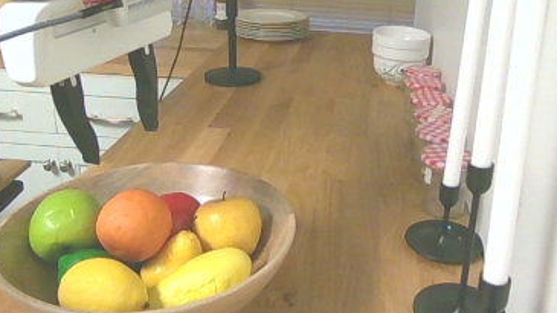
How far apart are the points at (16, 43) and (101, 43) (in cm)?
8.6
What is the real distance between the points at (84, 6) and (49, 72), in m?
0.074
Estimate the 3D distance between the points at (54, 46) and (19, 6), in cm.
4.4
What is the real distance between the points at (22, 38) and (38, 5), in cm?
3.2
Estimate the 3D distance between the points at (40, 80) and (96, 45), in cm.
7.1
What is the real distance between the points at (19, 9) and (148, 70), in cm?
17.0
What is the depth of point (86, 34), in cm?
56.3
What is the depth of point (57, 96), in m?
0.568
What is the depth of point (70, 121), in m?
0.579
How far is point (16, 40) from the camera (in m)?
0.508
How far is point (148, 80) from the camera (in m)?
0.657
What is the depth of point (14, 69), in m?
0.518
